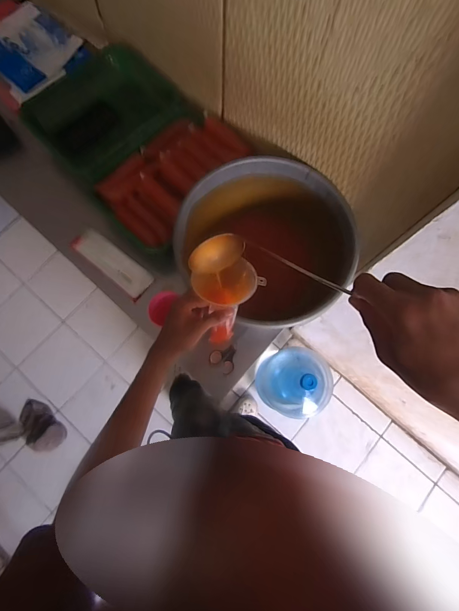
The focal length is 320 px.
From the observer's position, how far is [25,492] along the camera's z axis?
141.2 centimetres

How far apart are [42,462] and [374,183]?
1659 millimetres

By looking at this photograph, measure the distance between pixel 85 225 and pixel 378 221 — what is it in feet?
2.29

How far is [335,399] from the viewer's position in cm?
149.9

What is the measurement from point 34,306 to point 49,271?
0.20 meters

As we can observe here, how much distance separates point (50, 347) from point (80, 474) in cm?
128.4

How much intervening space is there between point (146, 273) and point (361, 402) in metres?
1.27

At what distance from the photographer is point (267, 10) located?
51.0cm

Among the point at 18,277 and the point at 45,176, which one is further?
the point at 18,277

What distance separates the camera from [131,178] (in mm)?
786

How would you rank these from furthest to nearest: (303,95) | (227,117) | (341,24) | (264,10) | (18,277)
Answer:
1. (18,277)
2. (227,117)
3. (303,95)
4. (264,10)
5. (341,24)

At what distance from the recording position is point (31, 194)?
1021 millimetres

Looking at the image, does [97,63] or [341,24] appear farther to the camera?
[97,63]

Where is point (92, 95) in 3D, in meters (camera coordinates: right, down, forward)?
(-0.400, -0.615, 0.932)

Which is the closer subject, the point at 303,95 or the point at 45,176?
the point at 303,95

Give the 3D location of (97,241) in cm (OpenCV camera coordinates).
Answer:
(-33.0, -16.2, 79.8)

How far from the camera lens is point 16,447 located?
1.39 m

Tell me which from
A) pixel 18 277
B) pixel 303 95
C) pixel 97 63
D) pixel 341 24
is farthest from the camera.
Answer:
pixel 18 277

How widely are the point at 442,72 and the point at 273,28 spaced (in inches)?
11.15

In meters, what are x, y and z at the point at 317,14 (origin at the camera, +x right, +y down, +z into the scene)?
(0.127, -0.423, 0.463)

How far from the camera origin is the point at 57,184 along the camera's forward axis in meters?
1.05

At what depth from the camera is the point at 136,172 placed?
0.79m

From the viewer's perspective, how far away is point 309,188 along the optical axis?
717 mm
